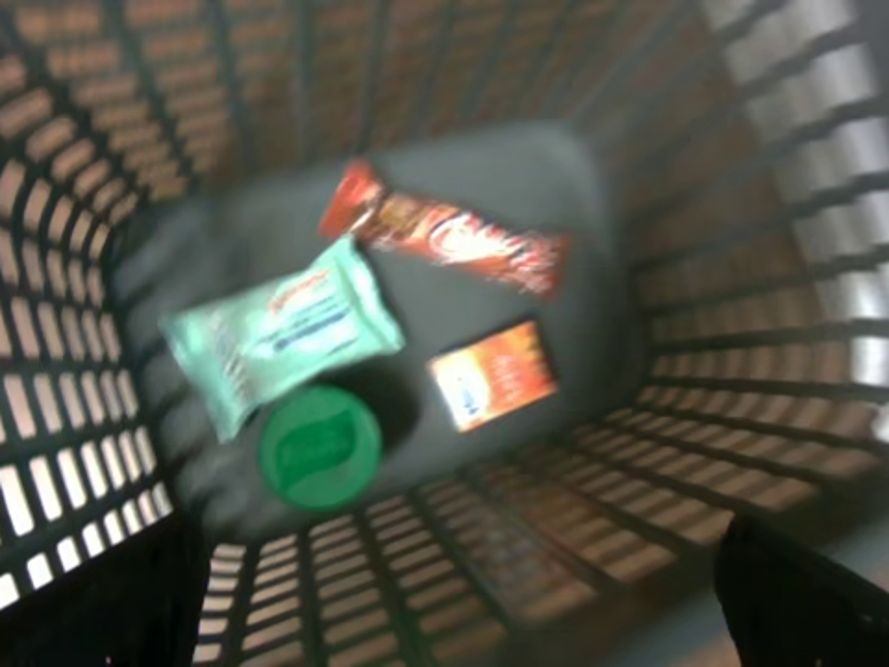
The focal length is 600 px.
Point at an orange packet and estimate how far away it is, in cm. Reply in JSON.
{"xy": [493, 377], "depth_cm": 40.6}
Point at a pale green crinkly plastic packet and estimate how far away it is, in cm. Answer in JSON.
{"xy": [308, 323], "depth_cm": 38.2}
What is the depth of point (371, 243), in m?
0.415
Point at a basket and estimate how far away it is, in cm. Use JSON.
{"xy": [797, 358], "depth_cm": 33.3}
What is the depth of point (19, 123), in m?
0.253
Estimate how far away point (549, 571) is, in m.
0.249
